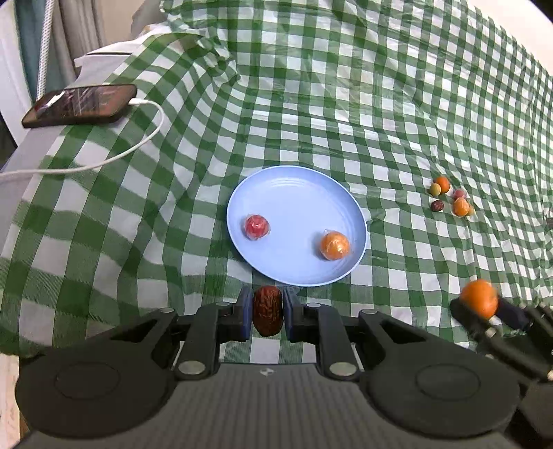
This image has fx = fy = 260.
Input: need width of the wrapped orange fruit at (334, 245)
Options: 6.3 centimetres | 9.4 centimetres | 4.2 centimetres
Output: 4.2 centimetres
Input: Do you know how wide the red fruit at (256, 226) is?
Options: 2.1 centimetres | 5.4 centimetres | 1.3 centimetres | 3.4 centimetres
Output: 3.4 centimetres
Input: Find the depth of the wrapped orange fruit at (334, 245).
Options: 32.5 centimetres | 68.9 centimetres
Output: 32.5 centimetres
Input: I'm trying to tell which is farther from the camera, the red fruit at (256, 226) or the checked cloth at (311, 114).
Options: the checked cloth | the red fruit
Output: the checked cloth
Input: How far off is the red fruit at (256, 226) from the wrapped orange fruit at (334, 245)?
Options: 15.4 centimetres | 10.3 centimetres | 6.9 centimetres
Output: 10.3 centimetres
